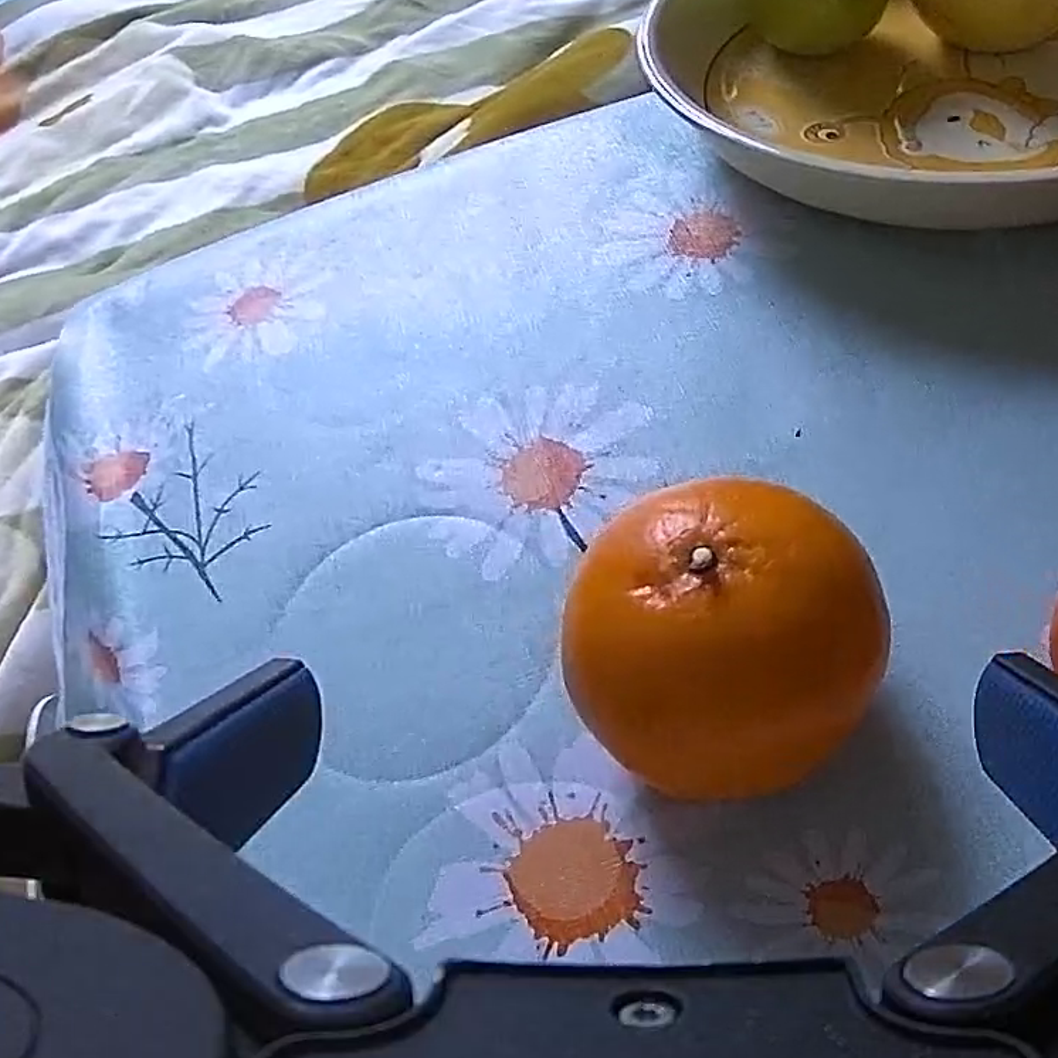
Prompt: the large orange at x=725, y=634, width
Measure in cm. A rough figure will do. Format: JSON
Response: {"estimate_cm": 6}

Prompt: If I'm looking through this camera, how far away is the tablecloth at x=410, y=355 in cm? A rough figure will do. Format: JSON
Response: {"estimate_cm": 30}

